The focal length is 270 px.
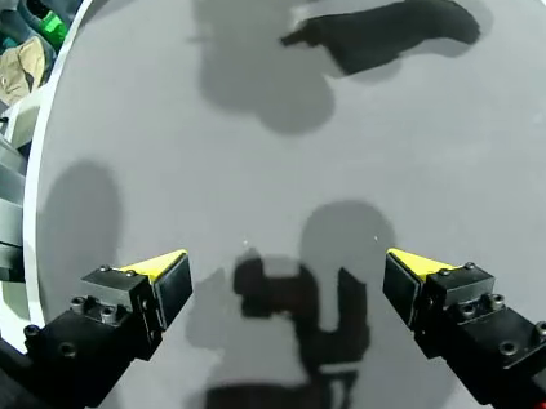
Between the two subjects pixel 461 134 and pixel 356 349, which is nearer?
pixel 356 349

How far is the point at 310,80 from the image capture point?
0.235 meters

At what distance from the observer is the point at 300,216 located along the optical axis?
0.208 metres

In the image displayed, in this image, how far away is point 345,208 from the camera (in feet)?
0.675

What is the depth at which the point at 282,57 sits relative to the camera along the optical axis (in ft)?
0.802

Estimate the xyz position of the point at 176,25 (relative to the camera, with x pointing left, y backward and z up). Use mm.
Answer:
(128, -277, 221)

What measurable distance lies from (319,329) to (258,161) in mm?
141

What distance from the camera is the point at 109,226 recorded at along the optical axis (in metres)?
0.224

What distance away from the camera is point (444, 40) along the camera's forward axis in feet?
0.762

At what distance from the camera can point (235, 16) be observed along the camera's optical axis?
26.7 cm

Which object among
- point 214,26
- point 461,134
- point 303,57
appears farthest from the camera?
point 214,26

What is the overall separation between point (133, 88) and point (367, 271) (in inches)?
11.63

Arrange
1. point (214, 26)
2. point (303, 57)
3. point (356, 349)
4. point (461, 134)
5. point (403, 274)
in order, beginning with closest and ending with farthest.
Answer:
point (403, 274)
point (356, 349)
point (461, 134)
point (303, 57)
point (214, 26)

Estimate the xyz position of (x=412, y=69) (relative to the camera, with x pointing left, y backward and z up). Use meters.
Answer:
(-0.143, -0.227, 0.134)

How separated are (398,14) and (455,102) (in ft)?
0.451

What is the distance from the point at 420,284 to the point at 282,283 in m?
0.132

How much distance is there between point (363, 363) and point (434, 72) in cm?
28.0

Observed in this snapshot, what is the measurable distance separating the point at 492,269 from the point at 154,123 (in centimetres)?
34.3

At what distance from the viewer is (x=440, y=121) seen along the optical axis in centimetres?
21.2

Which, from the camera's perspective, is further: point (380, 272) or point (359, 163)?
point (359, 163)

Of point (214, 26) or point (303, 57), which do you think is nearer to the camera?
point (303, 57)

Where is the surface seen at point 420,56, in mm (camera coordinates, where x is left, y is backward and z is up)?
(-159, -230, 154)

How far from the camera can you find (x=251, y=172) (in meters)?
0.221
